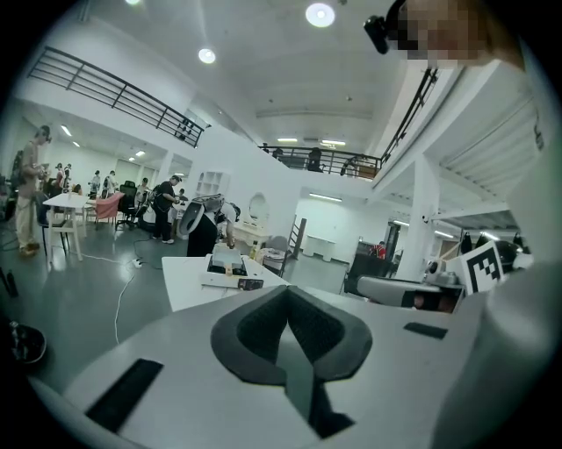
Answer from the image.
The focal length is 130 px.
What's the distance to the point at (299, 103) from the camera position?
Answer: approx. 4.41 meters
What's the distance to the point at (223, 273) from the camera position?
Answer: approx. 0.62 meters
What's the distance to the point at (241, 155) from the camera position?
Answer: approx. 3.08 meters
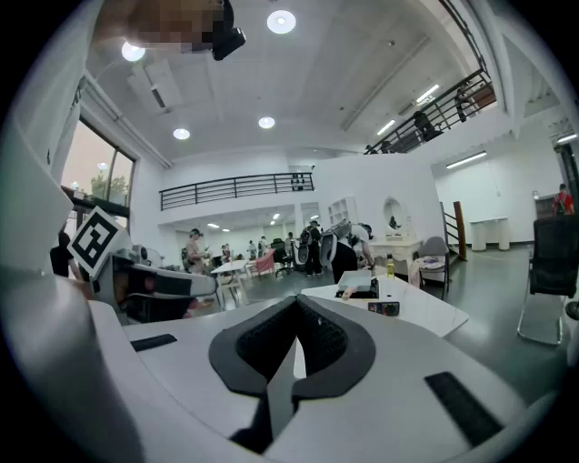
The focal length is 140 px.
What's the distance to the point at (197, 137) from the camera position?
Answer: approx. 4.26 meters
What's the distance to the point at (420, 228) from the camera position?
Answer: approx. 1.64 meters
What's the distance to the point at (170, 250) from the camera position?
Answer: approx. 4.61 meters
